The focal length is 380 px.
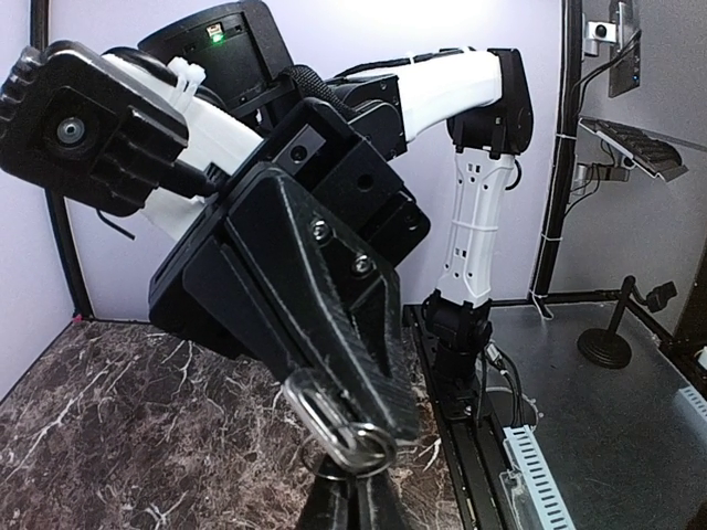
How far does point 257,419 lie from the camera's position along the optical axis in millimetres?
479

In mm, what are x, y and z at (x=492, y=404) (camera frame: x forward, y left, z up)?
(493, -212, -198)

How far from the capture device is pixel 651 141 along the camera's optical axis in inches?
24.25

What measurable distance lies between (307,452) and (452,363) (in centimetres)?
23.5

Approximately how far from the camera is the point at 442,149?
63.1cm

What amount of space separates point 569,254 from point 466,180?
19.90 inches

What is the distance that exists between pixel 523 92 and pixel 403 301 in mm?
493

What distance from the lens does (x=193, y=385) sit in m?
0.532

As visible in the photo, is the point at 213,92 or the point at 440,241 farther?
the point at 440,241

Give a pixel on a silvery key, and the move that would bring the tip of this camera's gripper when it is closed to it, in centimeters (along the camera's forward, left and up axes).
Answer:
[330,417], offset (-2.1, 0.5, 2.4)

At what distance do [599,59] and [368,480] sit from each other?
0.787 metres

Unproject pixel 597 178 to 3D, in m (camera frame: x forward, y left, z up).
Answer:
(0.625, -0.501, 0.176)

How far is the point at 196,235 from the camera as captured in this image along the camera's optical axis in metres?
0.123

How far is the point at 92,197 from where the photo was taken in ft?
0.283

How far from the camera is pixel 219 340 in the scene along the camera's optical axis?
136mm

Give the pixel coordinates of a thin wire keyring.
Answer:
[313, 457]

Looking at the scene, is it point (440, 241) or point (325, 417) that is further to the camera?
point (440, 241)

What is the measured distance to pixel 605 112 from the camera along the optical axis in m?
0.699

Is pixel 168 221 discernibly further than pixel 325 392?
Yes
